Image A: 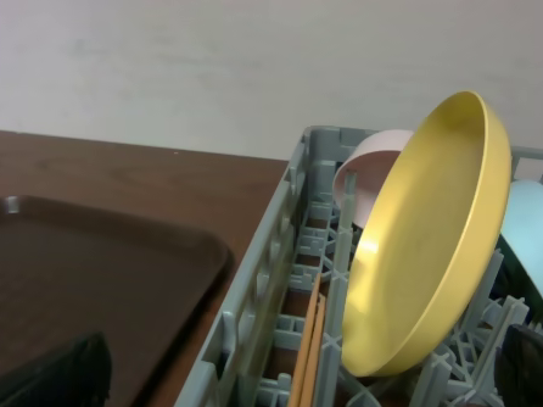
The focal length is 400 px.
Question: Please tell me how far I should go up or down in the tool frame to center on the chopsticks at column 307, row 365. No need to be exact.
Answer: Down: 13 cm.

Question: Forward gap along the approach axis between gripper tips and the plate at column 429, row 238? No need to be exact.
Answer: 17 cm.

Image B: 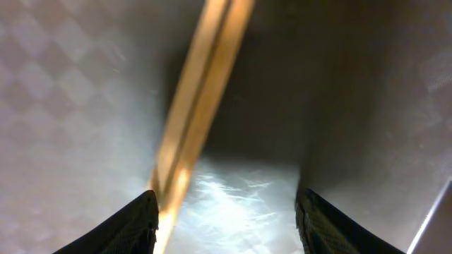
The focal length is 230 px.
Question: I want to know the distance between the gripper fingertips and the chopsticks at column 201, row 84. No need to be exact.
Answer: 5 cm.

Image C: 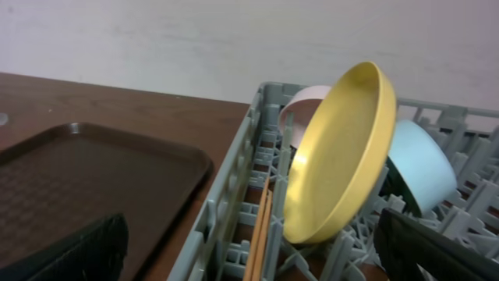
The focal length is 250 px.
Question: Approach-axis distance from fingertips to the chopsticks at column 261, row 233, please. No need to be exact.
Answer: 14 cm.

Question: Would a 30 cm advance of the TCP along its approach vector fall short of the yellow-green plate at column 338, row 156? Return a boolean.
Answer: False

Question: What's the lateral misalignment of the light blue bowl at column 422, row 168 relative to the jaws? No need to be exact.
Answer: Right: 18 cm.

